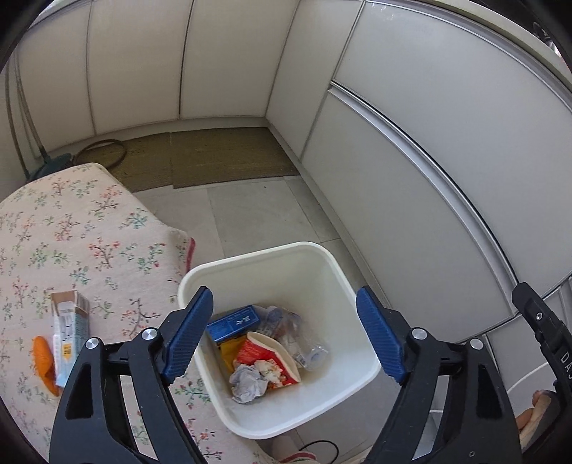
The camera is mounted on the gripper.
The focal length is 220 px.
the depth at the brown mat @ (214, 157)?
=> approximately 80.3 centimetres
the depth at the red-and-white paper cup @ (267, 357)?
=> approximately 37.8 centimetres
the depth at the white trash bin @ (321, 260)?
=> approximately 33.2 centimetres
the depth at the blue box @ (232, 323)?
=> approximately 39.5 centimetres
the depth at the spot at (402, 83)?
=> approximately 34.2 centimetres
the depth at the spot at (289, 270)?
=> approximately 34.8 centimetres
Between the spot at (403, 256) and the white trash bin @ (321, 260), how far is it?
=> approximately 24.6 centimetres
